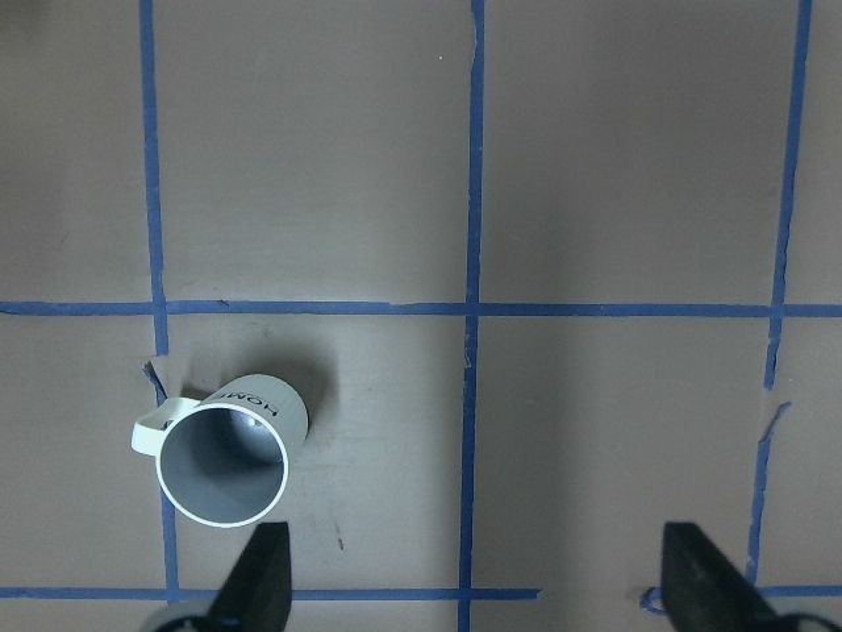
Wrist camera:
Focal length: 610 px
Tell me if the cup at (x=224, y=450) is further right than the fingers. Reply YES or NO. NO
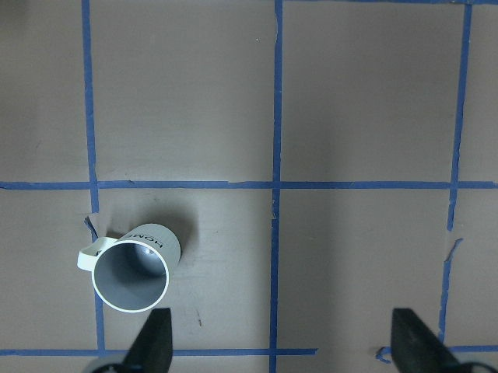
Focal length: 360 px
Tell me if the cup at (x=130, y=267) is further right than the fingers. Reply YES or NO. NO
